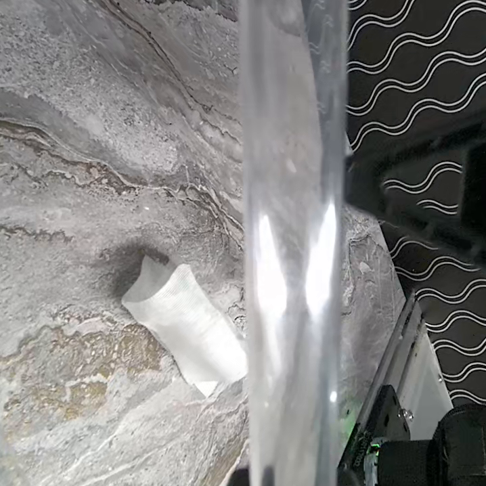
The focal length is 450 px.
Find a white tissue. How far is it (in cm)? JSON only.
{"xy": [166, 299], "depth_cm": 24.9}
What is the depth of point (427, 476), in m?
0.400
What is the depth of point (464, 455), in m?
0.385
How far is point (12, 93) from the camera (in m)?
0.224
